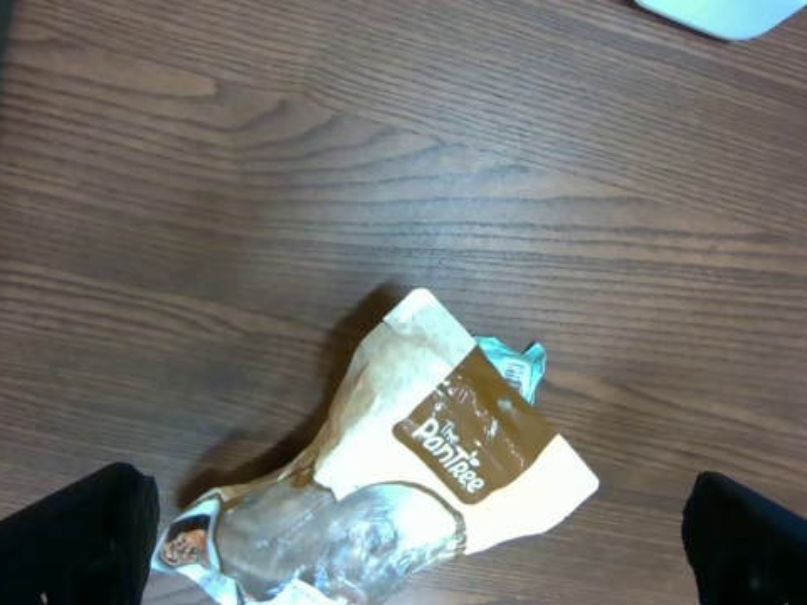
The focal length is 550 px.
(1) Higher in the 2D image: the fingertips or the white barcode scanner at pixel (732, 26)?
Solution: the white barcode scanner at pixel (732, 26)
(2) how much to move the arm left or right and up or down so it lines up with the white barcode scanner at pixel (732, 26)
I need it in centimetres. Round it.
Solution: right 19, up 8
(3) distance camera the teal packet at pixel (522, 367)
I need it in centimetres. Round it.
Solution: 33
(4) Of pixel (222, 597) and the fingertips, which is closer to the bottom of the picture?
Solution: pixel (222, 597)
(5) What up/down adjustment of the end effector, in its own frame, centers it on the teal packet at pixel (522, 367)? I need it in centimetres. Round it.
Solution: down 11
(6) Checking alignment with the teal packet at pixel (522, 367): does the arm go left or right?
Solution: right
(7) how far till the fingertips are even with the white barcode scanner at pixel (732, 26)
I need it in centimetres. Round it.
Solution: 30
